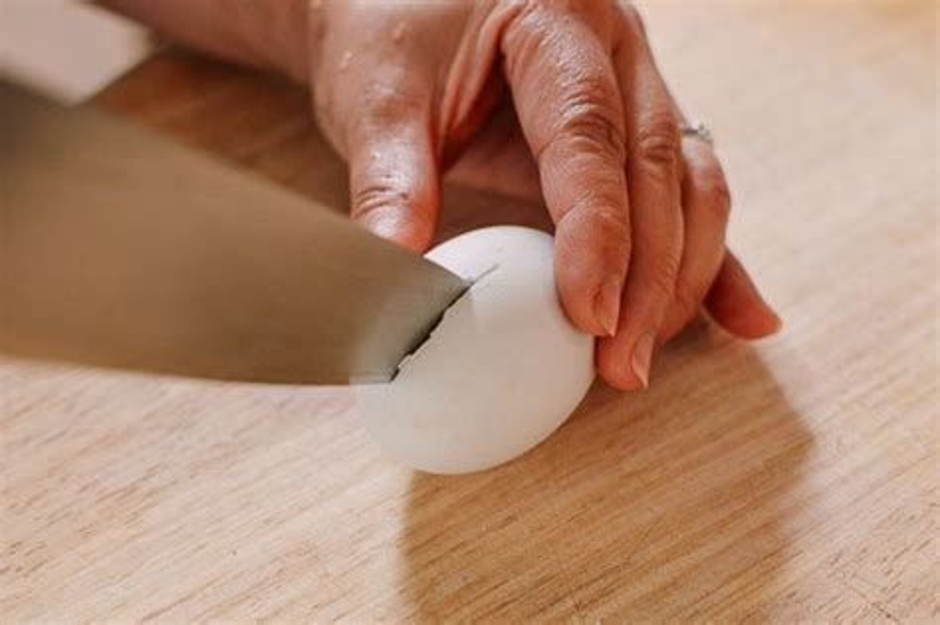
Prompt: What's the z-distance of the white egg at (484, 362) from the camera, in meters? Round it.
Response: Approximately 0.32 m

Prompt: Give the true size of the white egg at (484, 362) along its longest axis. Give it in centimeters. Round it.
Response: Approximately 5 cm

